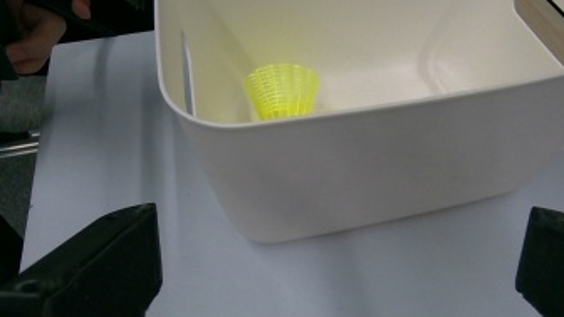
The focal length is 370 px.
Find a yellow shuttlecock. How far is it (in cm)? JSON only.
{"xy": [281, 83], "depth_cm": 29.4}
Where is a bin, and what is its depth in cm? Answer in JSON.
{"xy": [454, 104], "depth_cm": 16.1}
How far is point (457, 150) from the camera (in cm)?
20.1
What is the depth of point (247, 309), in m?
0.256
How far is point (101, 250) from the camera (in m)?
0.066
